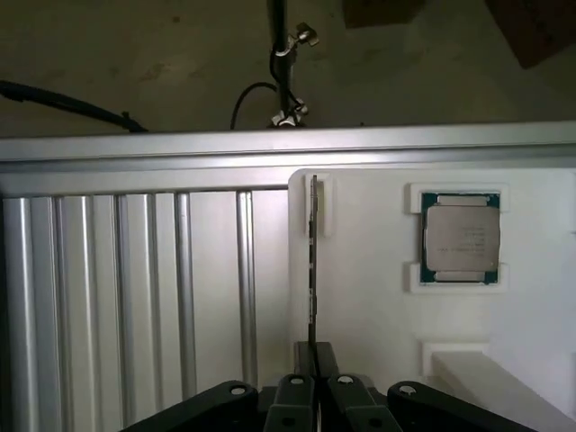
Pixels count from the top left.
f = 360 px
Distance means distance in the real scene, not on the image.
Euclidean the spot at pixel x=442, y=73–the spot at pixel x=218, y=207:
108.7cm.
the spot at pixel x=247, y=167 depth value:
22.3cm.
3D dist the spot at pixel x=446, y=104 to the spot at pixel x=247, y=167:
103.6cm.
